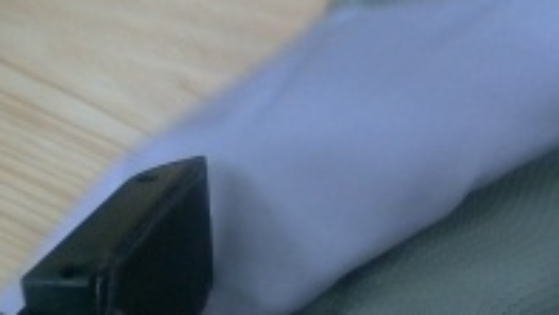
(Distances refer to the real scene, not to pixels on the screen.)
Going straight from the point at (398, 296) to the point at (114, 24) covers twelve centimetres.
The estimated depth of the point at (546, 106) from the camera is nine centimetres.
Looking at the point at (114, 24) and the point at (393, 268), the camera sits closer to the point at (393, 268).
